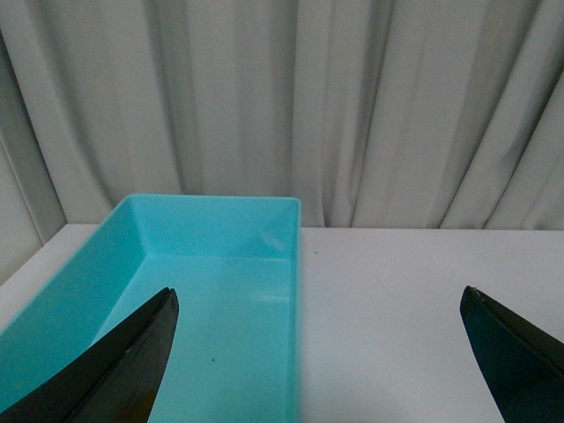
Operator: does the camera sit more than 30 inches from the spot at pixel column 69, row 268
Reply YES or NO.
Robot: NO
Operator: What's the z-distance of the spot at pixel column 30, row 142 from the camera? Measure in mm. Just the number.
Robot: 524
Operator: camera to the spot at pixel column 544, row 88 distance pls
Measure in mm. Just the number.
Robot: 480
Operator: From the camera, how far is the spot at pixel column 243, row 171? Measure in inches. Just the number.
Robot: 21.4
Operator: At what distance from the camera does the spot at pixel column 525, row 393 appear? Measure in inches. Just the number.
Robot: 3.0
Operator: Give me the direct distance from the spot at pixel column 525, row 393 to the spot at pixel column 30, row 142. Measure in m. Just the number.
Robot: 0.640
